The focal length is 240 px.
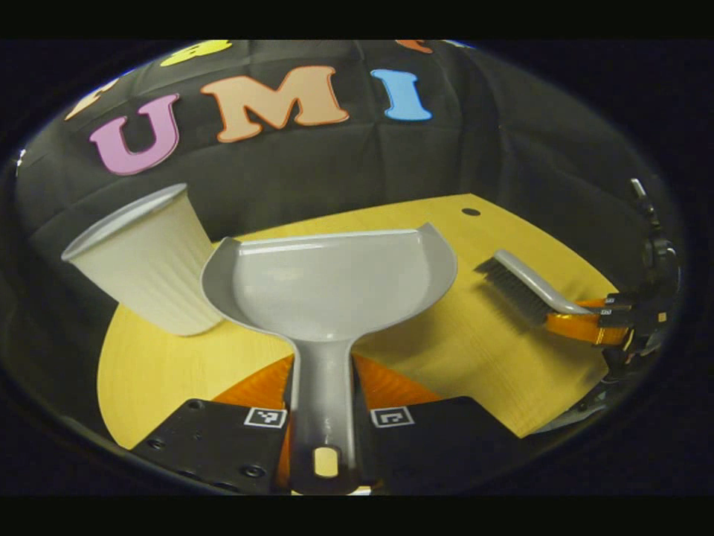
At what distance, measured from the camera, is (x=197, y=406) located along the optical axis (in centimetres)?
6.0

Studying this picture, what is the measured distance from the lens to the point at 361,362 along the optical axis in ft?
0.396

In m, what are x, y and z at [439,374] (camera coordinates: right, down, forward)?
(0.095, 0.132, 0.229)

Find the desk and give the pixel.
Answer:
[491, 357]

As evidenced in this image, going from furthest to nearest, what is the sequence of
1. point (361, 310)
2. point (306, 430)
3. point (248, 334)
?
point (248, 334) → point (361, 310) → point (306, 430)

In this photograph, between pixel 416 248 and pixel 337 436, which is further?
pixel 416 248

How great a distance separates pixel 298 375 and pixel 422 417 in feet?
0.209

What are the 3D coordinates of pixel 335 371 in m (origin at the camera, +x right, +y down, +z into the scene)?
(-0.010, 0.063, 0.117)

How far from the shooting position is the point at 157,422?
15.3 centimetres

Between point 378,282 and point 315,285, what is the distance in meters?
0.051

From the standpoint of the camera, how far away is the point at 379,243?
0.700 ft

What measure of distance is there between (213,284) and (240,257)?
0.052m

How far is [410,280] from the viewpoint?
190 mm

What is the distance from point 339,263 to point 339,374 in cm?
10.9

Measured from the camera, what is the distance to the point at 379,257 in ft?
0.671

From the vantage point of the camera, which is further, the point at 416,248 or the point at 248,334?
the point at 248,334

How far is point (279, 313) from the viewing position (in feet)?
0.561

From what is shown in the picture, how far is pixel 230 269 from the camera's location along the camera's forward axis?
0.188 m
